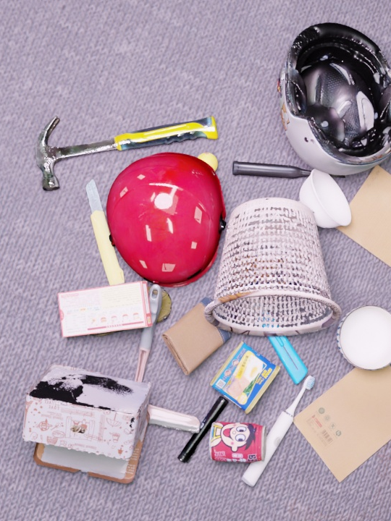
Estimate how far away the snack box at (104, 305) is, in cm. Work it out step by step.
Endpoints: (58, 315), (149, 303)
Actual size ~ 15.4 cm
Size in pixels = sqrt((149 - 58)**2 + (315 - 303)**2) = 92 px
Focal length ~ 660 px
Distance = focal length * actual size / size in pixels = 660 * 15.4 / 92 = 110.5 cm
